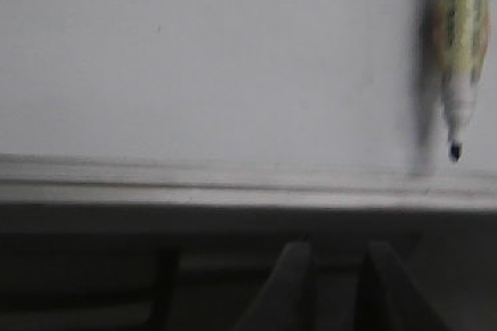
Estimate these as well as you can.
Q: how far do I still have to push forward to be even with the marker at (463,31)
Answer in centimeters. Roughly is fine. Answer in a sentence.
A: The fingertips would draw level with the marker at (463,31) after a forward move of 19 cm.
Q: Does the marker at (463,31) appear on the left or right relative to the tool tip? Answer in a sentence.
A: For alignment with the marker at (463,31), the direction of travel is right.
